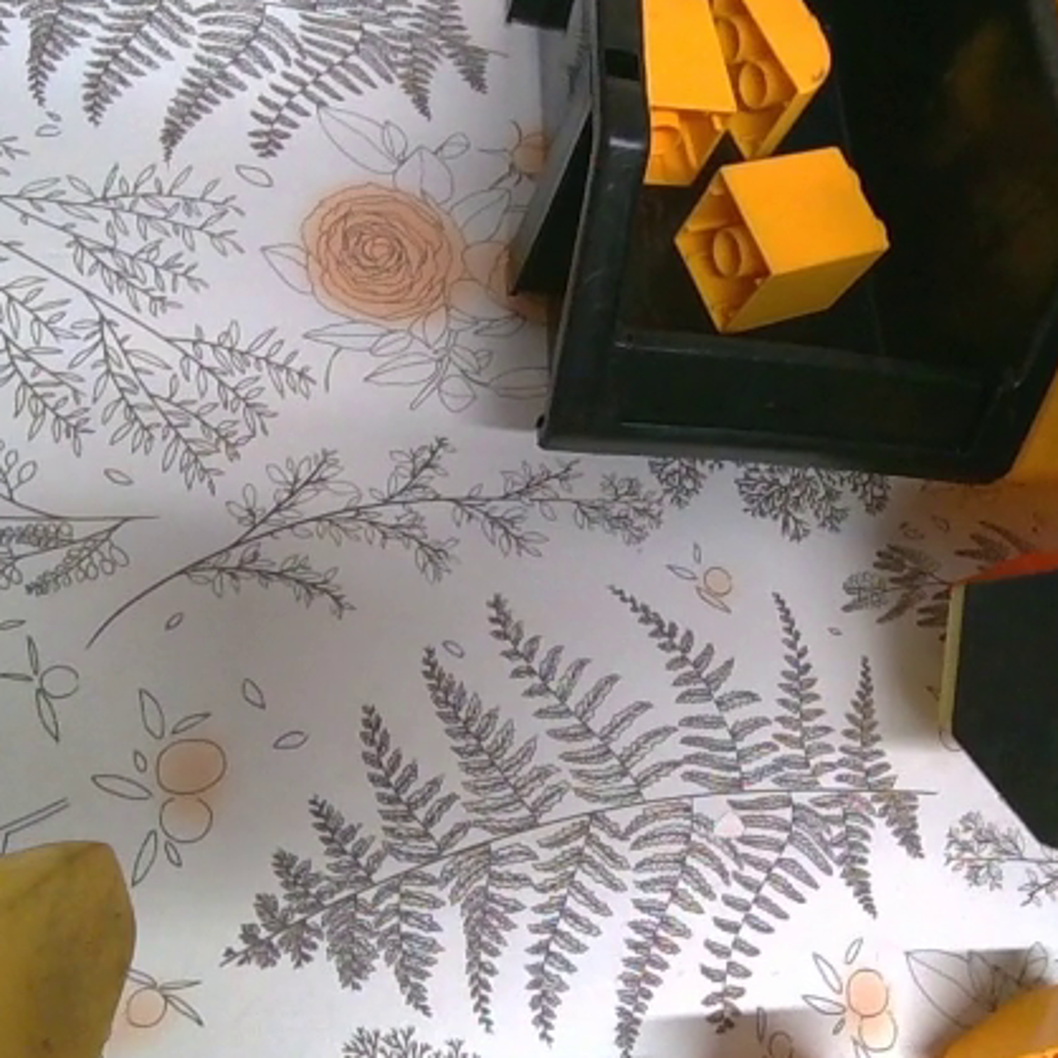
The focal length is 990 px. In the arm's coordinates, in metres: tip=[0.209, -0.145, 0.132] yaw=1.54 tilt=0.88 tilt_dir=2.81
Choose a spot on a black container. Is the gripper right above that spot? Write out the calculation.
Black container: pixel (793, 406)
Where the gripper would land: (414, 896)
Error right in the image ≈ 0.073 m
Error up in the image ≈ 0.102 m
Image right, in the arm's axes = (cos(yaw), sin(yaw)) = (cos(1.54), sin(1.54)) = (0.031, 1.000)
Image up, in the arm's axes = (-sin(yaw), cos(yaw)) = (-1.000, 0.031)
Move = error right * image right + error up * image up = 0.073 * (0.031, 1.000) + 0.102 * (-1.000, 0.031) = (-0.100, 0.076) m
New position = tip + move = (0.209, -0.145) + (-0.100, 0.076) = (0.109, -0.069) m
Distance to move = sqrt((-0.100)^2 + 0.076^2) = 0.126 m
Lined up (within 0.02 m)? 0.126 >= 0.02, so no
